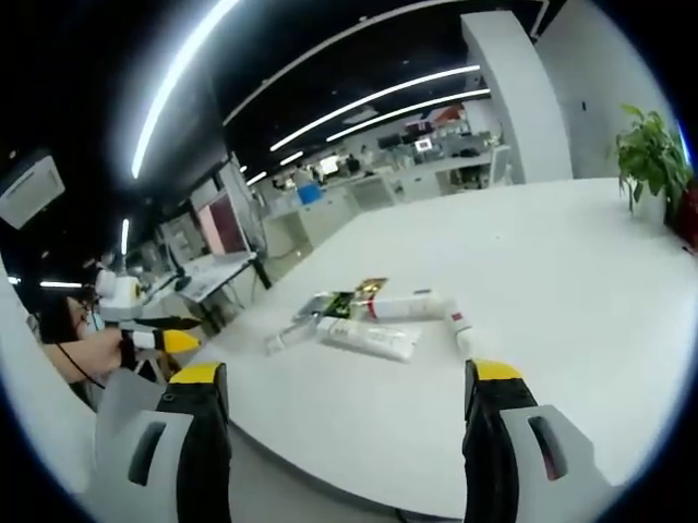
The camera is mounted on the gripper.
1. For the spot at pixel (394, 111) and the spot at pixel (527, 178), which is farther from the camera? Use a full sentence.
Comparing how far the spot at pixel (394, 111) and the spot at pixel (527, 178) are from the camera, the farther is the spot at pixel (394, 111).
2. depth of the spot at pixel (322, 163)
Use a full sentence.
Looking through the camera, the spot at pixel (322, 163) is about 5.07 m away.
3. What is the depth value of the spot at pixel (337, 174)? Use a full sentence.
The range from the camera to the spot at pixel (337, 174) is 5.16 m.
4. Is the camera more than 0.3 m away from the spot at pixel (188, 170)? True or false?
true
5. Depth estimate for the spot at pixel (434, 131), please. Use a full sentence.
The distance between the lens and the spot at pixel (434, 131) is 4.30 m.
